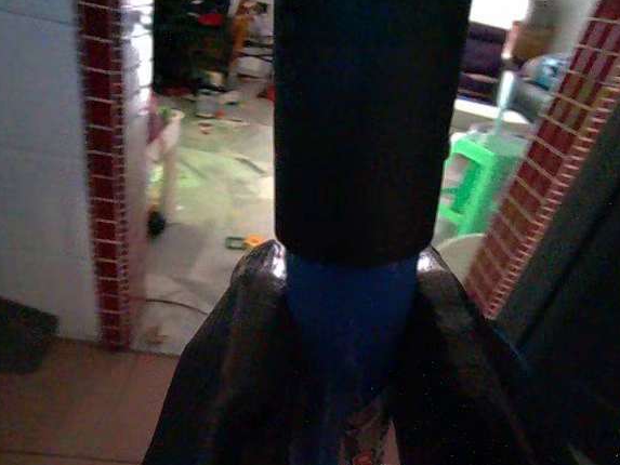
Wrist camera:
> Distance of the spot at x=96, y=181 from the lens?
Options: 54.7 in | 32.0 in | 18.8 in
32.0 in
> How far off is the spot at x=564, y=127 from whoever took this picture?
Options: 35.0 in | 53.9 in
35.0 in
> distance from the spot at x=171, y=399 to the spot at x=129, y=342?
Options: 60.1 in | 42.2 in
42.2 in
